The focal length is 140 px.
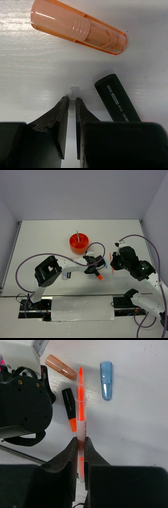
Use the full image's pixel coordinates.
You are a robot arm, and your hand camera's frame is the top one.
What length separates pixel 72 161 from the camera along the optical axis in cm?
18.3

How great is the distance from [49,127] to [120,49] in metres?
0.09

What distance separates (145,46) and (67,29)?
76 mm

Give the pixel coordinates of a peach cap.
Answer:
[77, 29]

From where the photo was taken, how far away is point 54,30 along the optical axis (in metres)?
0.11

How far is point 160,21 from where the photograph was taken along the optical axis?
0.13m

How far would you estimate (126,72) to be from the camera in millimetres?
142

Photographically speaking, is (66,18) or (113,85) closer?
(66,18)

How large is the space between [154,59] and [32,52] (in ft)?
0.40

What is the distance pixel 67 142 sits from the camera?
4.55 inches

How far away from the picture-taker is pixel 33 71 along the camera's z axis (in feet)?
0.45

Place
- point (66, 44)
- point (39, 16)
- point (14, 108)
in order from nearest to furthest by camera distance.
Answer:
point (39, 16), point (66, 44), point (14, 108)

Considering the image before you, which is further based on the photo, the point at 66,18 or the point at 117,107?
the point at 117,107

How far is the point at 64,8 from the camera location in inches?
4.29

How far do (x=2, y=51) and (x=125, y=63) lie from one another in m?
0.12

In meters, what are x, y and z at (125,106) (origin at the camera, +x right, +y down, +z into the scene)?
(0.043, 0.023, 0.142)

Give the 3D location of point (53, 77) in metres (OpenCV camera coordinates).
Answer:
(-0.031, -0.007, 0.139)

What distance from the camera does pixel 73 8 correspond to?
0.11 meters
